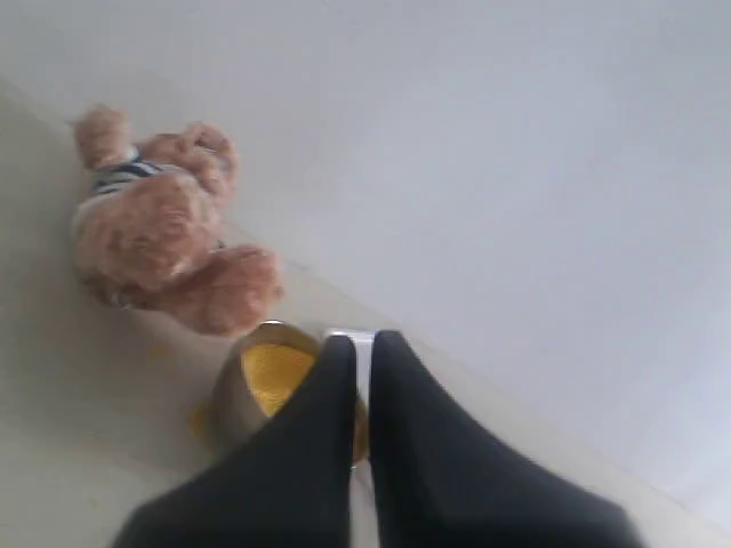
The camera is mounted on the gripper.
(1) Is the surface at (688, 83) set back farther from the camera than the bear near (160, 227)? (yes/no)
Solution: Yes
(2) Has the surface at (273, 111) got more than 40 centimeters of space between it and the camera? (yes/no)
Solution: Yes
